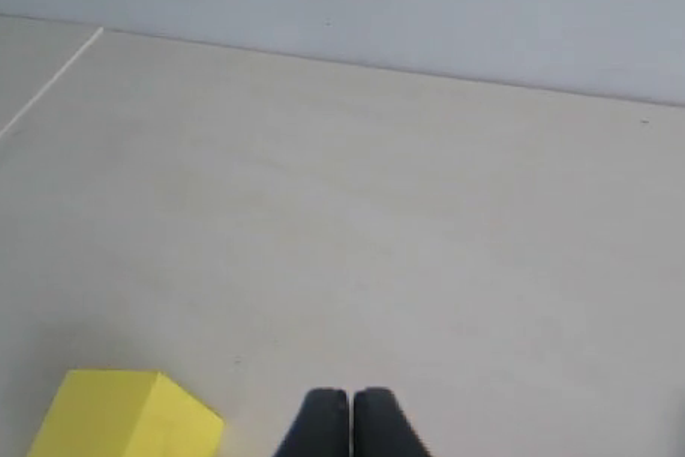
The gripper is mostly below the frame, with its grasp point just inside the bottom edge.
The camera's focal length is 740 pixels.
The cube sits 24.3 cm from the gripper's fingertips.
